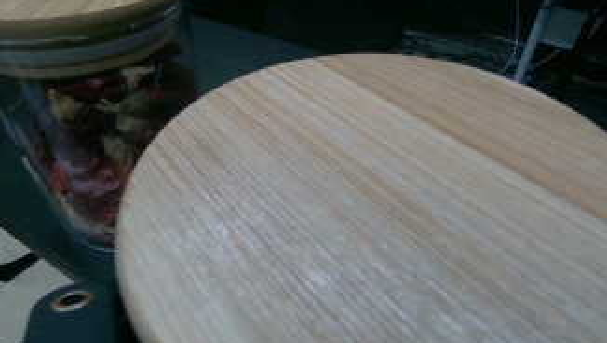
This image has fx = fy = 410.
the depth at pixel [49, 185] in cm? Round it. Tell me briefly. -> Looks like 14 cm.
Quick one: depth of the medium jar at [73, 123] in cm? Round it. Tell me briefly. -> Approximately 12 cm.
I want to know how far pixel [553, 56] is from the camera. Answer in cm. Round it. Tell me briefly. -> Close to 175 cm.
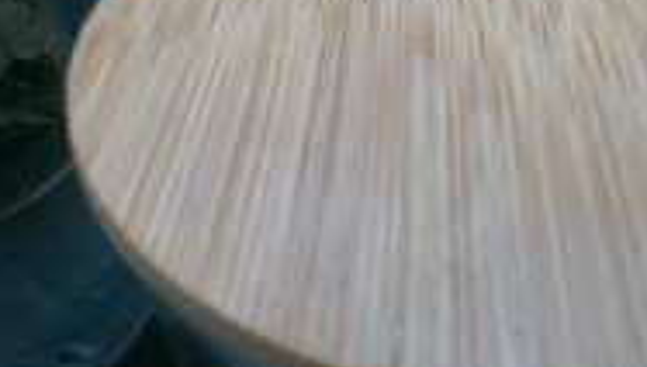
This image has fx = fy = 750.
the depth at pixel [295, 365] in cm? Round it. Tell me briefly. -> Looks like 5 cm.
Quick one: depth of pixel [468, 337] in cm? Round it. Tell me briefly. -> Approximately 5 cm.
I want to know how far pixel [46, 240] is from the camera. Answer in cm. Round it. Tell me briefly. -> Close to 17 cm.
